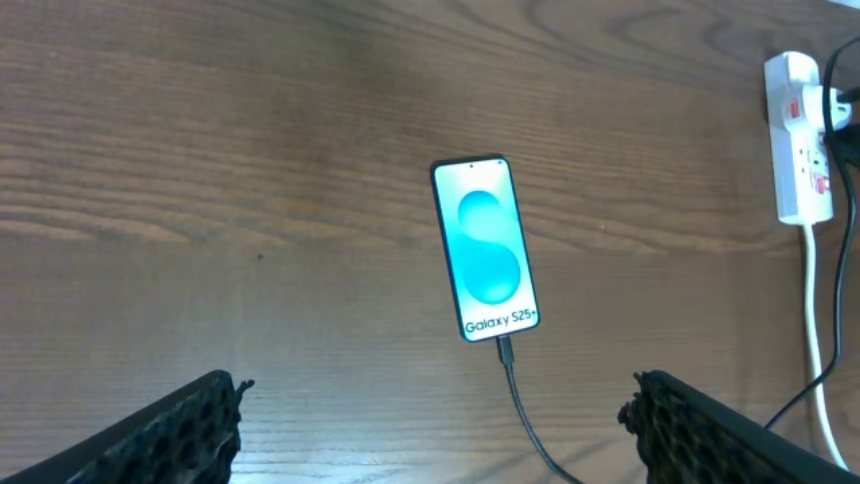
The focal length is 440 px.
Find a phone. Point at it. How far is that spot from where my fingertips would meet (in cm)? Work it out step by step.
Where the fingertips would meet: at (429, 397), depth ~ 9.5 cm
Phone: at (473, 180), depth ~ 39.1 cm
Forward = object depth - fingertip depth = 39.1 - 9.5 = 29.6 cm
Right of the fingertips ~ 3.7 cm
Down from the fingertips ~ -8.9 cm
Straight-line distance = sqrt(forward**2 + right**2 + down**2) = sqrt(29.6**2 + 3.7**2 + (-8.9)**2) = 31.1 cm
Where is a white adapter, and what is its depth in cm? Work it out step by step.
Position in the image: (793, 85)
Opposite edges: (790, 51), (806, 224)
Apparent size = sqrt((806 - 790)**2 + (224 - 51)**2) = 174 px
Real size ~ 20.6 cm
Depth = focal length * real size / apparent size = 440 * 20.6 / 174 = 52.1 cm
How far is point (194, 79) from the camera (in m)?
0.340
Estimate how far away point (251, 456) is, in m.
0.322
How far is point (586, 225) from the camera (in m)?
0.431
